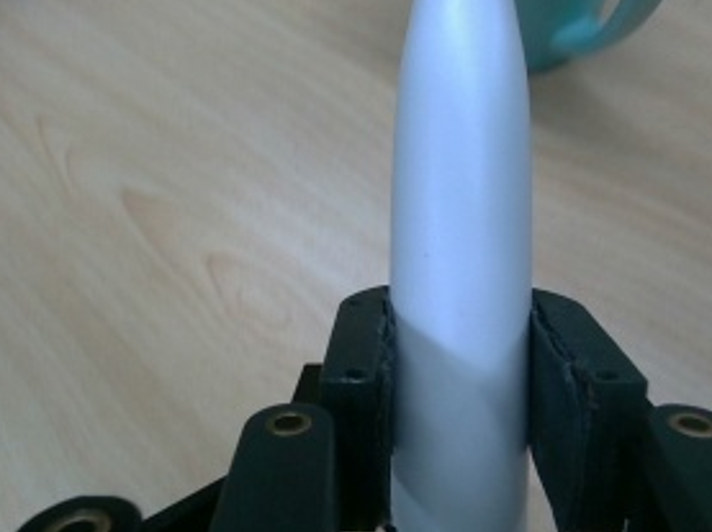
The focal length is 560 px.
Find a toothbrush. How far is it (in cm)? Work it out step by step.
Pixel: (458, 250)
Edge pixels: (391, 298), (528, 298)
Size in the image = 528 - 391 = 137 px
Physical size: about 2.3 cm
Distance from the camera = focal length * physical size / size in the image = 560 * 2.3 / 137 = 9.4 cm
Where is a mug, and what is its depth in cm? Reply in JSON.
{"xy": [566, 32], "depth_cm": 20.0}
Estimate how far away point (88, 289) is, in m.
0.223
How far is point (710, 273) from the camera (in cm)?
18.9
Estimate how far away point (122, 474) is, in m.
0.191
